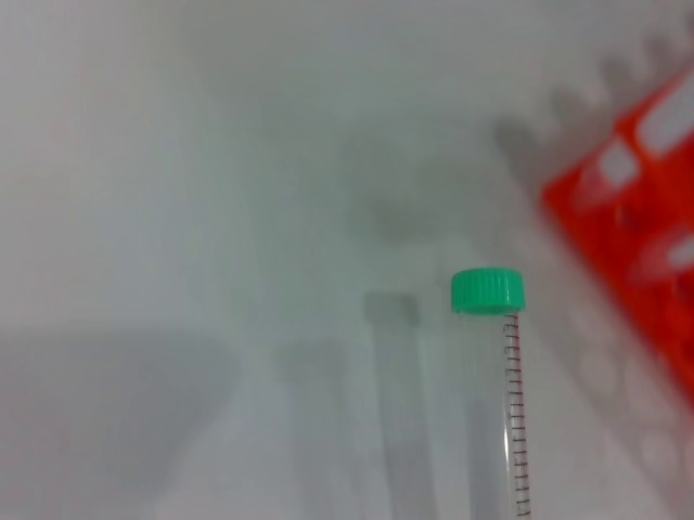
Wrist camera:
Find the distance between the point at (x=87, y=453) and the camera. In centimeters, please. 18.2 cm
How much distance separates the camera from the point at (x=392, y=489)? In centimeters, please. 20.5 cm
How far away from the viewer does the point at (x=54, y=246) sit? In centimeters, please. 20.2 cm
From the camera, how far is the point at (x=84, y=371)? In centimeters, please. 19.0 cm
does the camera sit more than 50 cm from the point at (x=305, y=476)
Return a boolean. False
Is distance camera to the point at (x=76, y=66) smaller than 10 cm? Return a boolean. False
